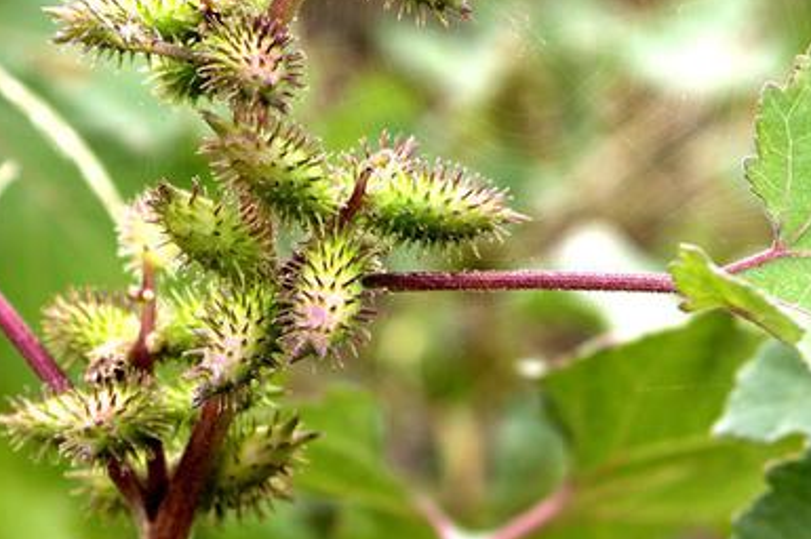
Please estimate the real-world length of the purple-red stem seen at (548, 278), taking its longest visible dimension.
Approximately 4.8 cm
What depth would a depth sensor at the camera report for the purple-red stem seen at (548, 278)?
Approximately 30.0 cm
